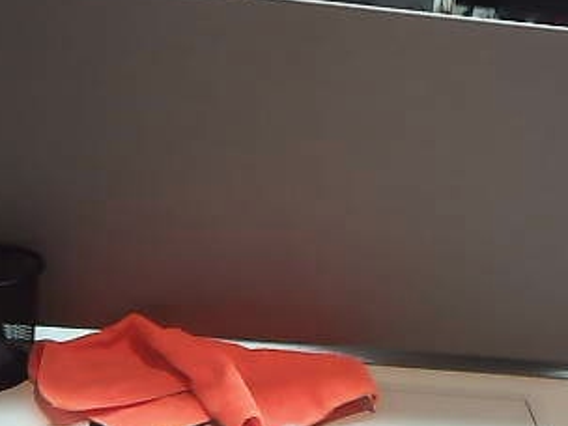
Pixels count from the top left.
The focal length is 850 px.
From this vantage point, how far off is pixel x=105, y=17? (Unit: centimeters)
about 71.8 centimeters
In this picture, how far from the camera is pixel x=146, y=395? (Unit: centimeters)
about 74.0 centimeters
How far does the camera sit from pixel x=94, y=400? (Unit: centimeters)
about 72.8 centimeters
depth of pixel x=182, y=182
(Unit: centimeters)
about 76.4 centimeters
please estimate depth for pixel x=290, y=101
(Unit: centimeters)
about 73.1 centimeters
